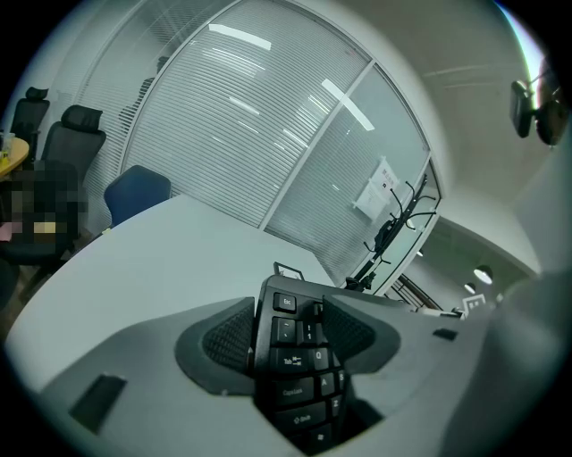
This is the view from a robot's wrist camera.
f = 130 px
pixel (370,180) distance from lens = 0.909 m
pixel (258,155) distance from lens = 0.709 m
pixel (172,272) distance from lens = 0.275 m
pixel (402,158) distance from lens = 0.886 m
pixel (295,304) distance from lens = 0.106 m
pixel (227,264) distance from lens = 0.430 m
